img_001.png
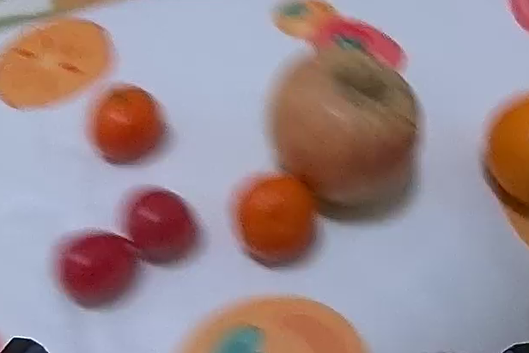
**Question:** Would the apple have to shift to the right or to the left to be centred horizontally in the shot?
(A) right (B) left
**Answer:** (B) left

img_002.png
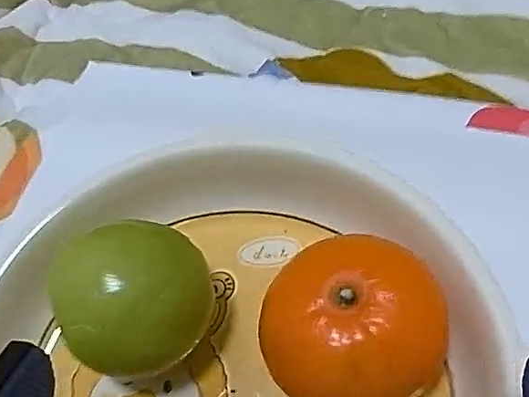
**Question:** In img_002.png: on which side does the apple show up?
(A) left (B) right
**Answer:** (A) left

